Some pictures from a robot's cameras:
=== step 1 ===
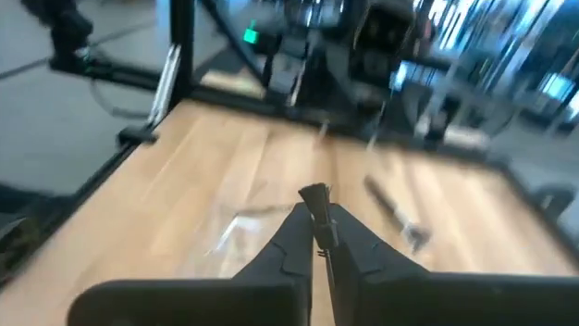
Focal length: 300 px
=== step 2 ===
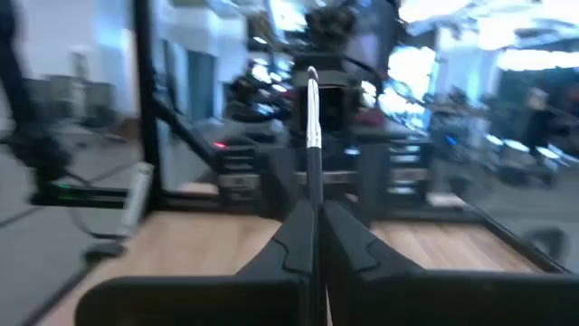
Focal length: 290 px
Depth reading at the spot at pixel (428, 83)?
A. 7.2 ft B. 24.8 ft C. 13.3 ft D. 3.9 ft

C

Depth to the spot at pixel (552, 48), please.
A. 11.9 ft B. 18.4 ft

A

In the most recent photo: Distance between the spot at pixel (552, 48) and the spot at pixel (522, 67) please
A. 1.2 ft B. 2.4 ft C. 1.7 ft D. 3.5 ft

A

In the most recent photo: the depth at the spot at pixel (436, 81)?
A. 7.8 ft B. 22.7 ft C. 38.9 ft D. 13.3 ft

D

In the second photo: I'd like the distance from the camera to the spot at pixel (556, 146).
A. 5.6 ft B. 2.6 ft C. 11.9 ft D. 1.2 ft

C

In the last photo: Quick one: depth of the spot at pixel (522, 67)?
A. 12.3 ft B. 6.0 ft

A

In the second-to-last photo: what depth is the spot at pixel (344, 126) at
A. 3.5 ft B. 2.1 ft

B

